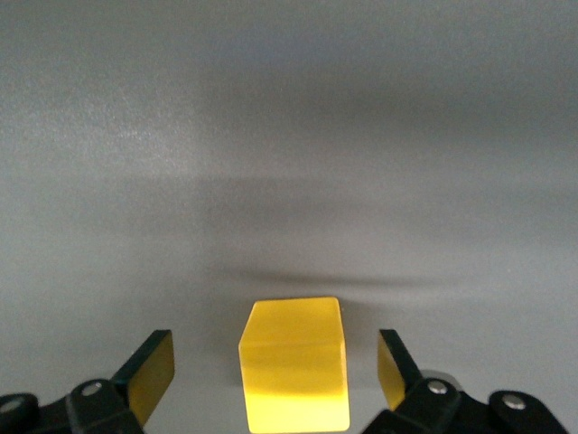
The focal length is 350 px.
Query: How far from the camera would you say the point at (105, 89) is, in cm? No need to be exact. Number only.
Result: 19
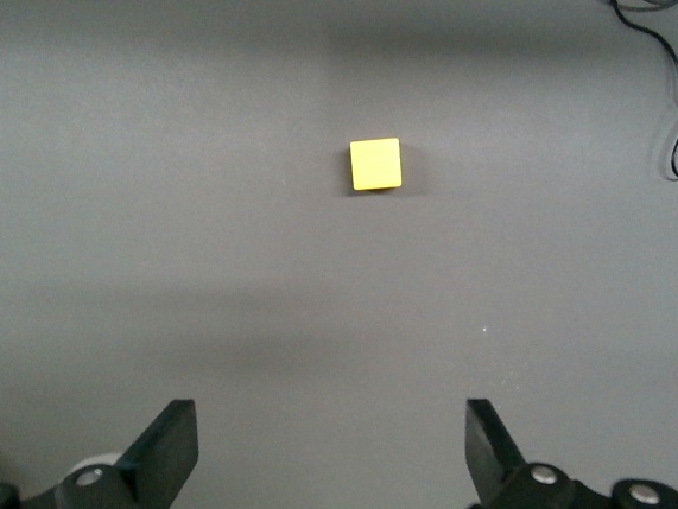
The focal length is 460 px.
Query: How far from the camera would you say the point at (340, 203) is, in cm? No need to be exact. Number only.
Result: 54
